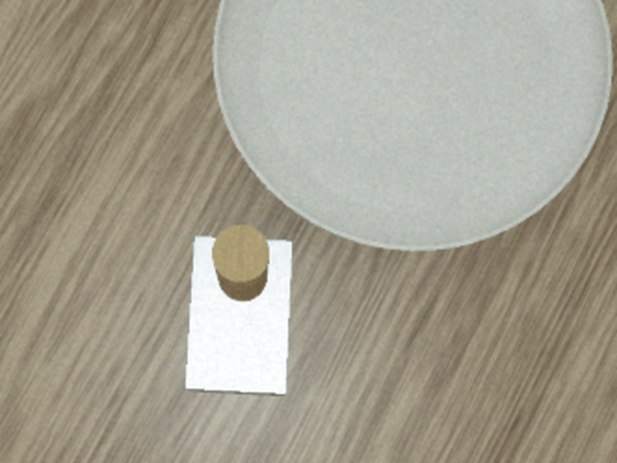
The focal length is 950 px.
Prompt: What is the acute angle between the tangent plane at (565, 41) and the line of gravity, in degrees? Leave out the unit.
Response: 68

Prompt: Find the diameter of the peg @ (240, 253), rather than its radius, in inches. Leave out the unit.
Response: 0.9

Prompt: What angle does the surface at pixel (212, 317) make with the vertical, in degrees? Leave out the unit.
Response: 90

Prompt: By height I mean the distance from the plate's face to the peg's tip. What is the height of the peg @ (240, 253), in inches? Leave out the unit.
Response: 2.4

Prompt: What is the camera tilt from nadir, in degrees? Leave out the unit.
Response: 12

